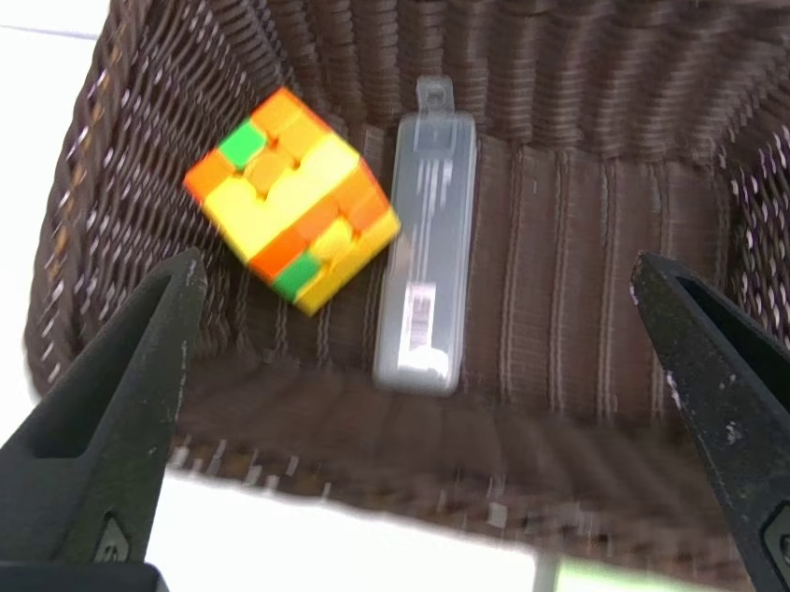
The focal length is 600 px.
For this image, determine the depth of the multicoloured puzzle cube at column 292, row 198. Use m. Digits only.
0.228
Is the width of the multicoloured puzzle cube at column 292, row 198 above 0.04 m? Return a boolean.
true
